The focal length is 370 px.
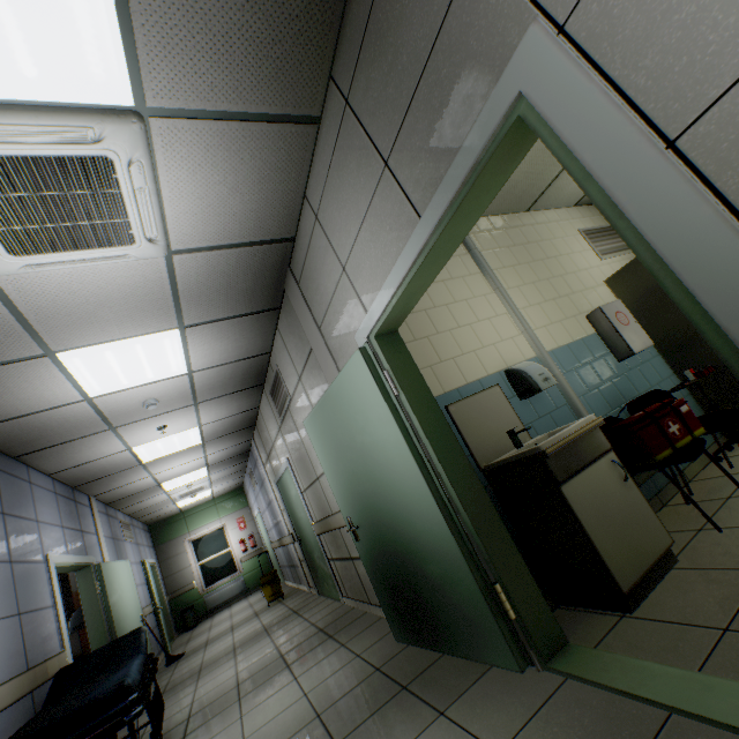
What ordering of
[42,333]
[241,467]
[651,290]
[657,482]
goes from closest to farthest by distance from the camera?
[42,333], [657,482], [651,290], [241,467]

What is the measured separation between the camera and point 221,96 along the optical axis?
1931mm

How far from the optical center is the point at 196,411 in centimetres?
548

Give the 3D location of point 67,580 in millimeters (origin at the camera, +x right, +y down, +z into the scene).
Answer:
(-4855, 3388, 5941)

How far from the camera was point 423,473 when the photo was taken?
224cm

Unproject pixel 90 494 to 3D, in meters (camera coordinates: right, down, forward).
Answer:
(-4.99, 2.24, 6.61)

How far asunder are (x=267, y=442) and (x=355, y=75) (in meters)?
6.02

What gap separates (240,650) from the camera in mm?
5426

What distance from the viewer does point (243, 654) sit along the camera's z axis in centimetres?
517

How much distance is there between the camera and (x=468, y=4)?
4.27ft

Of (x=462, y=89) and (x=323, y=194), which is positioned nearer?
(x=462, y=89)

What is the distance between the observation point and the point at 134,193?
2.12 meters

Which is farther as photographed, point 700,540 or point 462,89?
point 700,540

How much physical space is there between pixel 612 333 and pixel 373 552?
3.19m

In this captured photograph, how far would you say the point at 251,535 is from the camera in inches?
490

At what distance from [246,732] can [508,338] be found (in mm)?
3874

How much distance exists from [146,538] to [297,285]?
11.0m

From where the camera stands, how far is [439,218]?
1653mm

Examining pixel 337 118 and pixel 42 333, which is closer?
pixel 337 118

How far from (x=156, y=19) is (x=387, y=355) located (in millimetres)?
1935

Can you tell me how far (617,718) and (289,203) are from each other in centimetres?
332

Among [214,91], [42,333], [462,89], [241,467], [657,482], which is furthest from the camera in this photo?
[241,467]

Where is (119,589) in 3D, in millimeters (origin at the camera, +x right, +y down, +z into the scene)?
(-4144, 3646, 6125)
